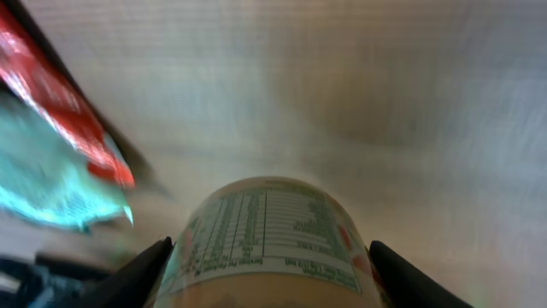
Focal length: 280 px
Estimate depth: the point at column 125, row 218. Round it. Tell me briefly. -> The camera is separated from the point at column 125, row 218 by 25 cm.
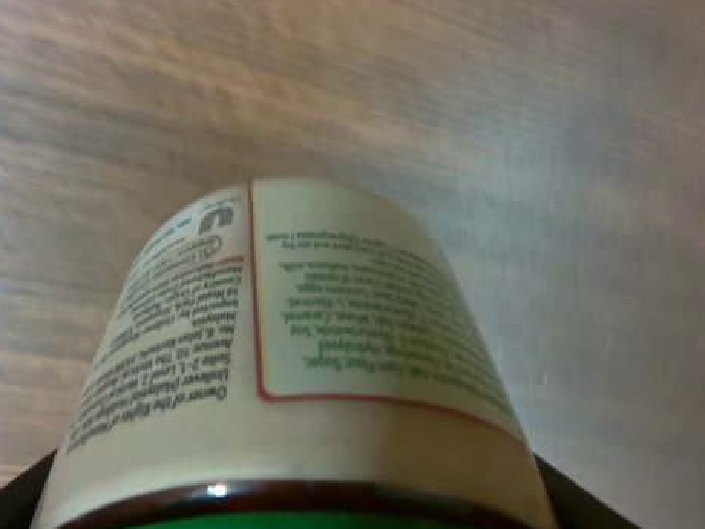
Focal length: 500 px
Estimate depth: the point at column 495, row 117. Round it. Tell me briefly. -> The camera is separated from the point at column 495, row 117 by 15 cm.
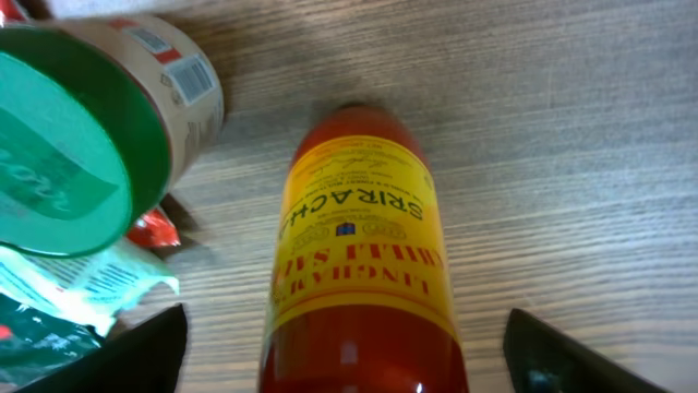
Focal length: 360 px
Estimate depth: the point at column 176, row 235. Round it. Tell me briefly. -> The camera is separated from the point at column 176, row 235 by 20 cm.
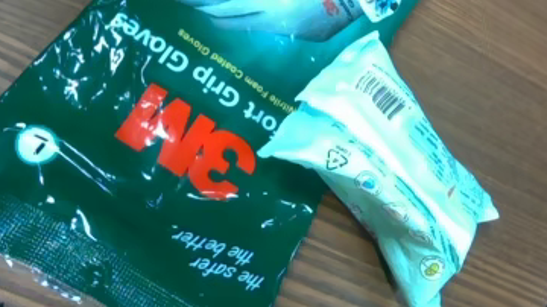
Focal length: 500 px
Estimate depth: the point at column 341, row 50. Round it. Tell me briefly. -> The camera is separated from the point at column 341, row 50 by 25 cm.
